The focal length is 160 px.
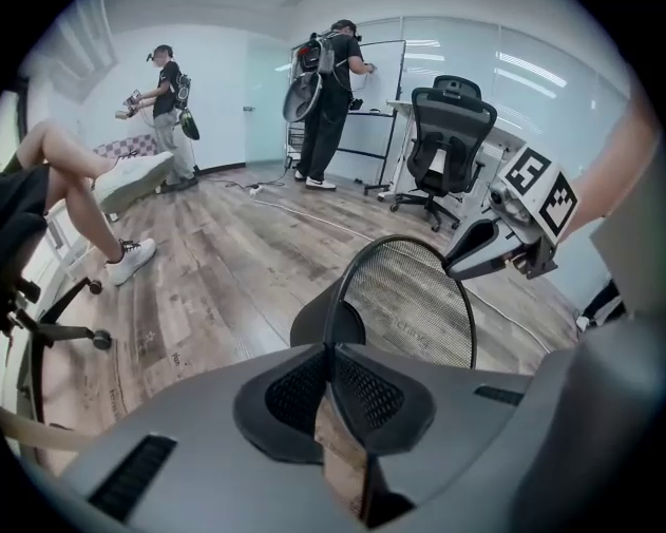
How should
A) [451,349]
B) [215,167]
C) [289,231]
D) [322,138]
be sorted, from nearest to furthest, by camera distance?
[451,349] < [289,231] < [322,138] < [215,167]

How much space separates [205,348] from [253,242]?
501mm

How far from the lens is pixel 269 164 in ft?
8.502

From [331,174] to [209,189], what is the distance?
1659 mm

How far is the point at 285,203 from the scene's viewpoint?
3.650ft

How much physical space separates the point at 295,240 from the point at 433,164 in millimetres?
1043

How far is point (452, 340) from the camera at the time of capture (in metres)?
0.433

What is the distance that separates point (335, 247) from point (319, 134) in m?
1.215

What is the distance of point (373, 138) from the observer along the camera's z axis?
1.456m

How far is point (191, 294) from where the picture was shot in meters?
0.426

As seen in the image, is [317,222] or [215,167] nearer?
[317,222]

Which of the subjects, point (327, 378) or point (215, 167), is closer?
point (327, 378)

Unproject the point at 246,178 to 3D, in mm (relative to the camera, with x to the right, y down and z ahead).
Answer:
(-1052, -1079, 1664)

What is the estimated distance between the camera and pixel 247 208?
0.986 metres

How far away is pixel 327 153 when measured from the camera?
1324mm

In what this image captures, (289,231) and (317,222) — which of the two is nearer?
(289,231)

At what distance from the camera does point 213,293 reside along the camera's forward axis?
0.448 meters

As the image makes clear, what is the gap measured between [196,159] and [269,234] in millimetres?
2455

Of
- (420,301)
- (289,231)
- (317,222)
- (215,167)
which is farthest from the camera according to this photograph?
(215,167)

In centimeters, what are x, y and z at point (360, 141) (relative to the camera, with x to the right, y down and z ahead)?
(32.2, -143.7, 155.8)

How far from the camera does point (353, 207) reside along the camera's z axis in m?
1.206

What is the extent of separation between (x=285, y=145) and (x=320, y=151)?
1990 mm

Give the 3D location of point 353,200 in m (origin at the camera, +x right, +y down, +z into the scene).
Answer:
(0.182, -0.600, 1.371)
